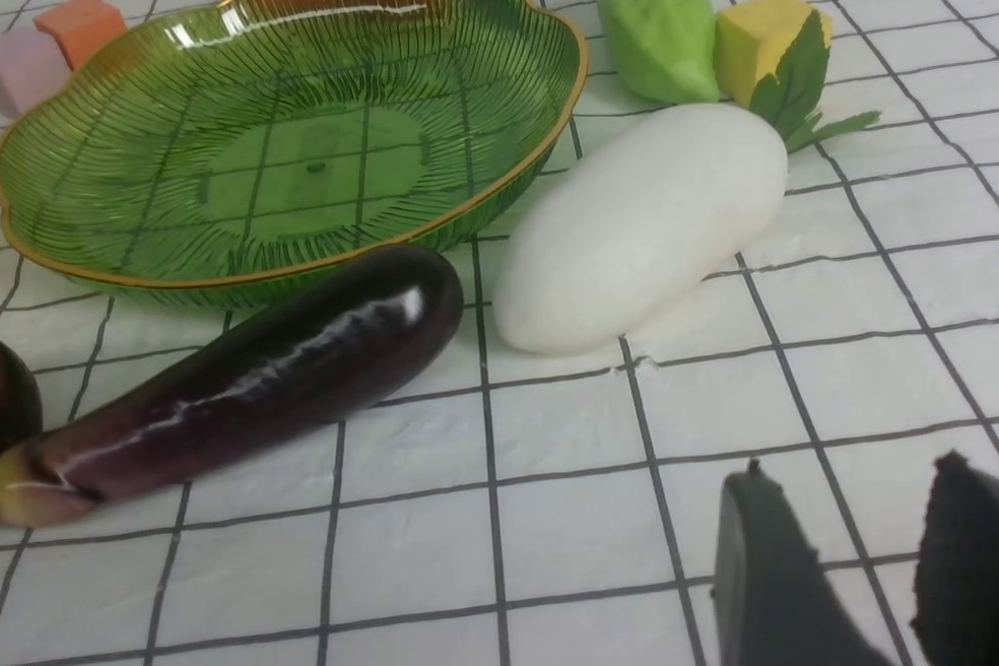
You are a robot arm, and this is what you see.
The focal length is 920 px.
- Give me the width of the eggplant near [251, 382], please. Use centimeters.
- It's about 3.5 cm across.
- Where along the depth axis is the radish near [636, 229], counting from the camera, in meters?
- The radish near [636, 229] sits about 0.295 m away.
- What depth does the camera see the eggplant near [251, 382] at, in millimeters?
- Roughly 278 mm.
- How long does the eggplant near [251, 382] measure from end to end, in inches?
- I make the eggplant near [251, 382] about 5.9 in.
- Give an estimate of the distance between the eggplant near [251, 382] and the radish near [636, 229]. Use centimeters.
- roughly 12.9 cm
